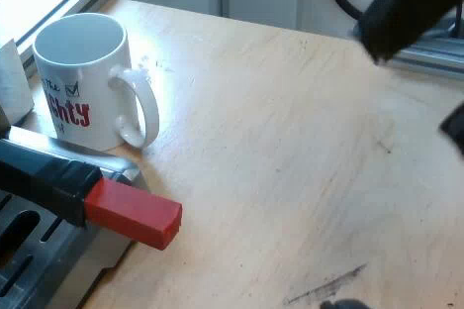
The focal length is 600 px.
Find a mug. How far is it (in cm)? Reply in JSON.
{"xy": [83, 78], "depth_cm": 49.0}
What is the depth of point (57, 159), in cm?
31.1
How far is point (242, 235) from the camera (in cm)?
47.2
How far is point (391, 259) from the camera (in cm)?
44.4
